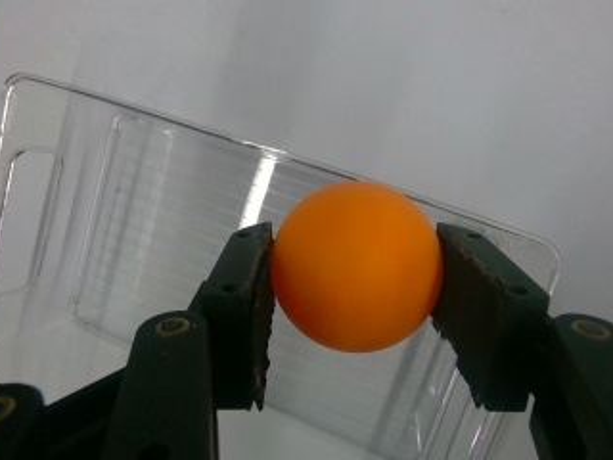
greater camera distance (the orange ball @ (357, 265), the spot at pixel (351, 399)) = The spot at pixel (351, 399)
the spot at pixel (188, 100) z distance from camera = 26.7 centimeters
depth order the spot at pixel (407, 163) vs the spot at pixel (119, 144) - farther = The spot at pixel (119, 144)
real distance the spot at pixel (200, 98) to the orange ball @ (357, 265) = 22.2 centimeters
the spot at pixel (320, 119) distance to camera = 24.6 centimeters
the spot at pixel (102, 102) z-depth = 28.4 centimeters
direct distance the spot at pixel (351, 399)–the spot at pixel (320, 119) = 17.0 centimeters
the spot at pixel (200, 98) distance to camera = 26.5 centimeters
